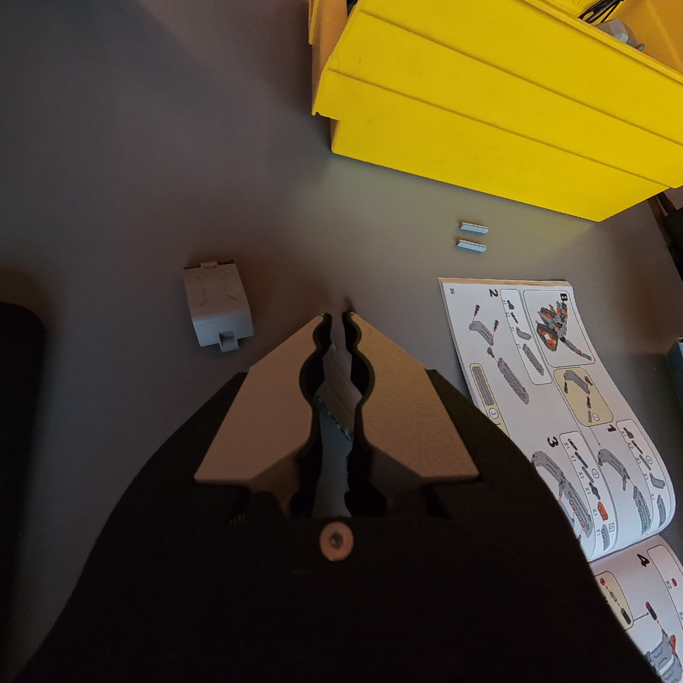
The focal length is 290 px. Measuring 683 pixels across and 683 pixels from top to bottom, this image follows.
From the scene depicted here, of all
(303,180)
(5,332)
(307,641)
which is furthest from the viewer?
(303,180)

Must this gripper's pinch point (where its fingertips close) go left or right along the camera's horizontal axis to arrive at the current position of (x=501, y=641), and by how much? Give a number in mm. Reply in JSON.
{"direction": "right", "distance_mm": 24}

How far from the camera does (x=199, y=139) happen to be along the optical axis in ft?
0.552

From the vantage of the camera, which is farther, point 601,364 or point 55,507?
point 601,364

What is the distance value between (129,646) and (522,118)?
25.6 cm

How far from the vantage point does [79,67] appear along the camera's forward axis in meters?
0.158

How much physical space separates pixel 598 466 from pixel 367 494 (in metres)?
0.143

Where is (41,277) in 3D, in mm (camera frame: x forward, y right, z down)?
(125, -131, -28)

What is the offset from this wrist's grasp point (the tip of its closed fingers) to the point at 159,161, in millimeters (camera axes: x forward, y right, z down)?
(4, -98, -85)

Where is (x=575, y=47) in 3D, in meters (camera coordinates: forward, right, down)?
(0.133, 0.108, -0.136)

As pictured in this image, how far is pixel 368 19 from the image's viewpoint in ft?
0.406

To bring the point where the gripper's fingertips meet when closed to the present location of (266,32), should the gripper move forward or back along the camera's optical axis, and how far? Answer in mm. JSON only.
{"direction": "forward", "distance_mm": 56}

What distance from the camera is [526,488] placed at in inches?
2.44

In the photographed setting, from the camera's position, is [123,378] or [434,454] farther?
[123,378]

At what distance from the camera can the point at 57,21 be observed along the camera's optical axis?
0.529 ft

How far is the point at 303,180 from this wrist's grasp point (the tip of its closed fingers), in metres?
0.097

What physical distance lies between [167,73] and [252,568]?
25.4cm

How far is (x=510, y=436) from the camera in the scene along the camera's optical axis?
0.539ft

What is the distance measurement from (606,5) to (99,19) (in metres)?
0.410

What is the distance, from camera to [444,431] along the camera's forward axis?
0.246 ft

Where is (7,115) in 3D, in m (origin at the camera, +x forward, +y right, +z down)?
(0.139, -0.162, -0.110)

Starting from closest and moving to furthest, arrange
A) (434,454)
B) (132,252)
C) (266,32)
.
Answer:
(434,454)
(132,252)
(266,32)

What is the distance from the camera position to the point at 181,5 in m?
0.191

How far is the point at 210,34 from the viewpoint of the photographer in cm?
19.2

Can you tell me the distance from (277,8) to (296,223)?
19.1 centimetres

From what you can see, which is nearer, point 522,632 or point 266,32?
point 522,632

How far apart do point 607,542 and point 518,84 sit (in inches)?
9.97
